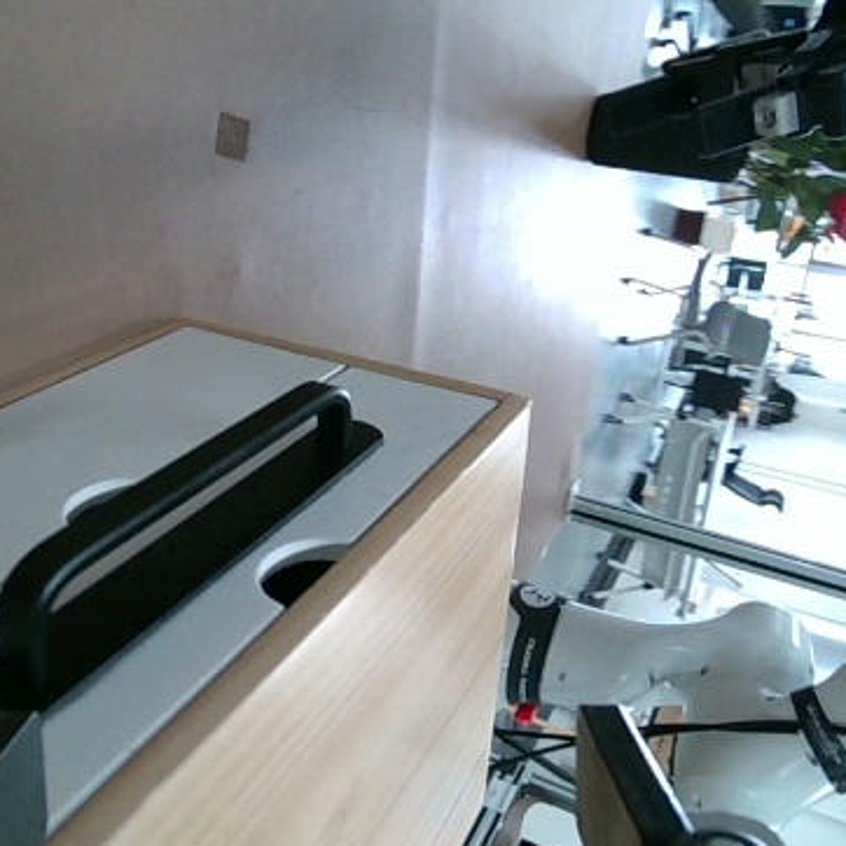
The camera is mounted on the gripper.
how far do the fingers have to go forward to get to the top drawer at (412,431)
Use a full sentence. Along the gripper's pointing direction, the top drawer at (412,431) lies ahead of the fingertips by 0.222 meters.
In the wrist cam view, is the top drawer at (412,431) up or down from where the gripper points, and by how much? Use a full sentence. In tool coordinates, the vertical delta from the gripper's pointing axis to the top drawer at (412,431) is 0.023 meters up.
side-to-side offset of the top drawer at (412,431) from fingertips
Use a full sentence. The left/right displacement of the top drawer at (412,431) relative to the tool tip is 0.027 meters to the right.
